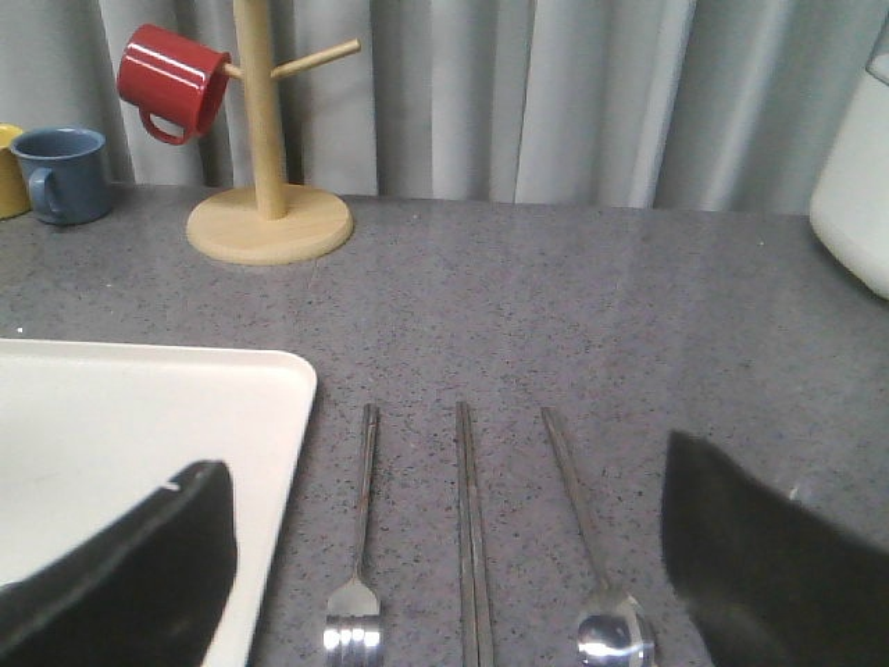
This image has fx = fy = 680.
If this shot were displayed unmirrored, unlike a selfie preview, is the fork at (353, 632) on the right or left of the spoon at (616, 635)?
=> Left
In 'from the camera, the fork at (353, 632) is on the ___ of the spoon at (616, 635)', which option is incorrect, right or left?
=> Right
